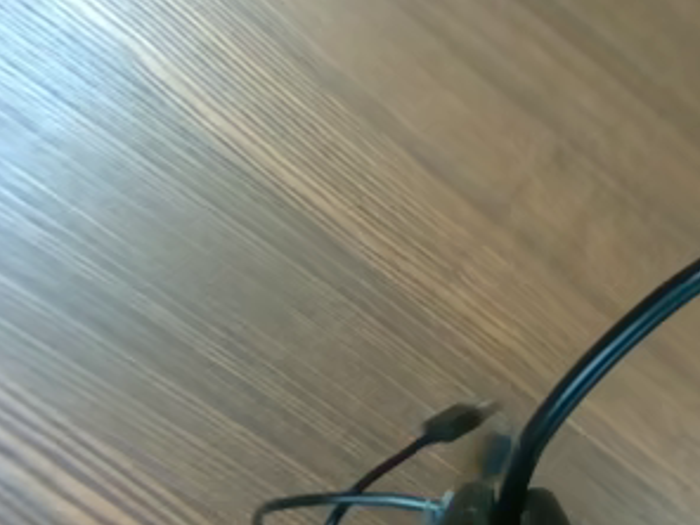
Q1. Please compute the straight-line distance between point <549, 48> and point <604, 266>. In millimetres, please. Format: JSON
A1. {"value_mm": 109}

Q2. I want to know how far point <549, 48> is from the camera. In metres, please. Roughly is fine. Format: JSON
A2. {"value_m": 0.36}

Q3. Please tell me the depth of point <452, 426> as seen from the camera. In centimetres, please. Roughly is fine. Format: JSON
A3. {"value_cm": 33}

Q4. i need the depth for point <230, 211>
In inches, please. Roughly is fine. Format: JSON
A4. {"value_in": 13}

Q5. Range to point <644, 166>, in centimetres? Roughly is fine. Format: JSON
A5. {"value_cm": 36}

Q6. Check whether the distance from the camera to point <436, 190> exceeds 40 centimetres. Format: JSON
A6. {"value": false}

